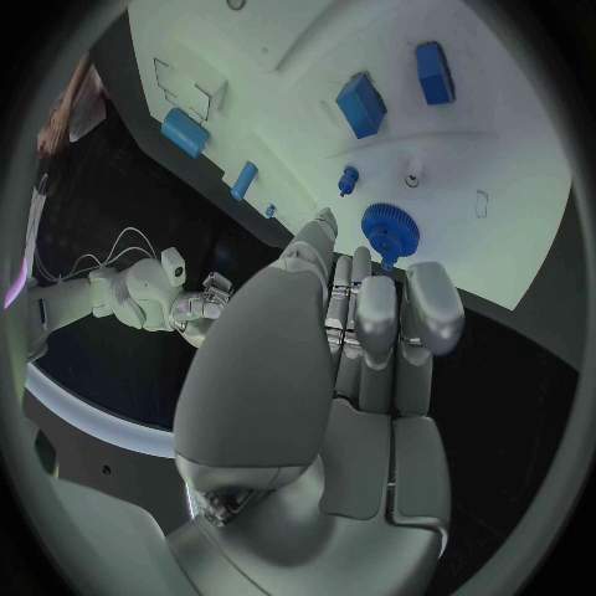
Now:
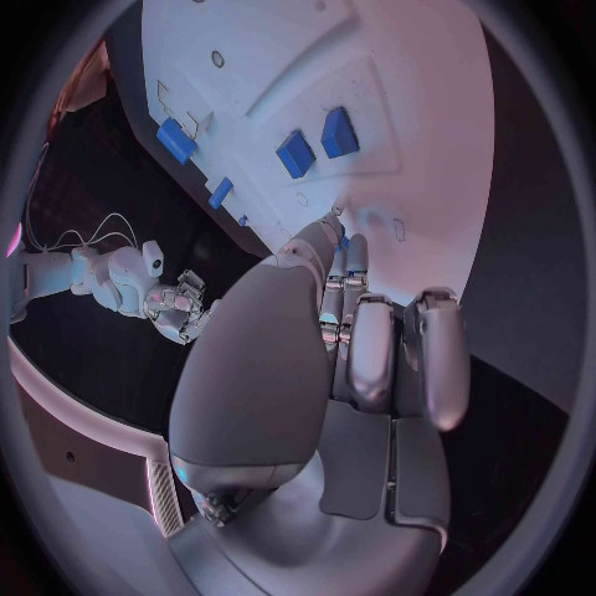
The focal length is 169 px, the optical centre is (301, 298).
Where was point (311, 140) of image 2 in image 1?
[382, 86]
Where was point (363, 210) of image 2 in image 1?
[440, 181]
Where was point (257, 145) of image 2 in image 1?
[293, 107]
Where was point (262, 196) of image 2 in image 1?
[296, 177]
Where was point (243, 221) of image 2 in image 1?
[271, 212]
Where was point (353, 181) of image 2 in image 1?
[431, 144]
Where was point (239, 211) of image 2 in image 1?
[264, 201]
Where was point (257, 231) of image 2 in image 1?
[285, 221]
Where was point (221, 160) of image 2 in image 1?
[240, 143]
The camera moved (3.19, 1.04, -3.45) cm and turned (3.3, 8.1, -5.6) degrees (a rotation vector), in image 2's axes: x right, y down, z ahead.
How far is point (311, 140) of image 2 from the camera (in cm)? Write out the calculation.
Same point in image 1: (382, 86)
Lens distortion: too large to triangulate
Depth ~ 9.5 cm
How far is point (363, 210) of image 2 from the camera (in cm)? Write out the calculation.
Same point in image 1: (440, 181)
Lens distortion: too large to triangulate
Depth ~ 13.0 cm
